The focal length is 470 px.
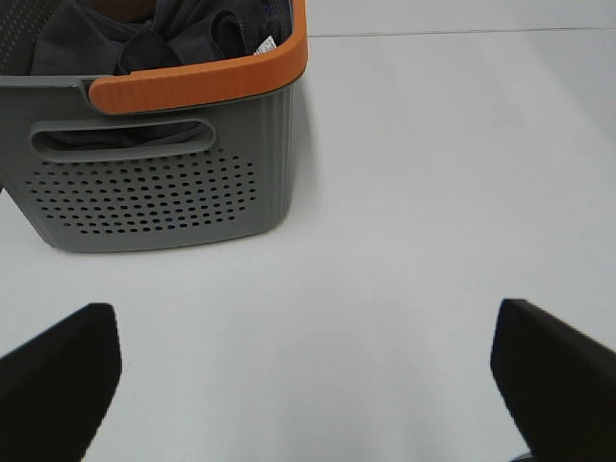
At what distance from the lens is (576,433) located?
9.0 centimetres

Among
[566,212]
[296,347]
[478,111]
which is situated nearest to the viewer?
[296,347]

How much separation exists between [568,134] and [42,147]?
0.545m

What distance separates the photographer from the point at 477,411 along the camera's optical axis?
0.353m

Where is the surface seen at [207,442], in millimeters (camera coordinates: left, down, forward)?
(69, 163, 336)

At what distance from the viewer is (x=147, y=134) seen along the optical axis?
1.139ft

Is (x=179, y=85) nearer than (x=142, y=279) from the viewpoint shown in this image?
Yes

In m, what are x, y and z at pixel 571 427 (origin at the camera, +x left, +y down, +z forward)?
(-0.051, 0.042, 0.092)

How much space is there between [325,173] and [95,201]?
23.5 centimetres

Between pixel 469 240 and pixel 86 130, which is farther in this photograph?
pixel 469 240

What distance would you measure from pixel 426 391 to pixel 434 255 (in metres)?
0.129

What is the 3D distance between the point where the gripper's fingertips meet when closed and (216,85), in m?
0.220

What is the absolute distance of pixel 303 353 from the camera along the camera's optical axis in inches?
14.94

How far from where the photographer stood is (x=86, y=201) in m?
0.377

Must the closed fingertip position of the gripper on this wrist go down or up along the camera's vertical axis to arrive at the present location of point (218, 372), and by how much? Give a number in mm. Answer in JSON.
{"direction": "down", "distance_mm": 94}

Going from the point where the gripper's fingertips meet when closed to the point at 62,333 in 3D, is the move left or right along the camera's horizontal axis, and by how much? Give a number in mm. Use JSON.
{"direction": "left", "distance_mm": 50}

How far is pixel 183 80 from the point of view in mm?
294

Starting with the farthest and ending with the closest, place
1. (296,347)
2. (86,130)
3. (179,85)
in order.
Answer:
(296,347)
(86,130)
(179,85)

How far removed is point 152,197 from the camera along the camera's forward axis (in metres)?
0.380

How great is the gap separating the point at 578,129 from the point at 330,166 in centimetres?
30.6

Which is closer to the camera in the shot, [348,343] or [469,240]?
[348,343]

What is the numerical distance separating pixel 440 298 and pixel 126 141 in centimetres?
28.6

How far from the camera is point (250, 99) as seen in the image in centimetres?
32.6

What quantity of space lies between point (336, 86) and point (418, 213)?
0.762 feet

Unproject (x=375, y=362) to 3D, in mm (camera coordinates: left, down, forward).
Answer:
(-55, 120, 376)

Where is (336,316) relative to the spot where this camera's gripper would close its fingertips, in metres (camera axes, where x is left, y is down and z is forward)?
(-0.026, 0.058, 0.281)

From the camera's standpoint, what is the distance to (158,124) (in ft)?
1.140
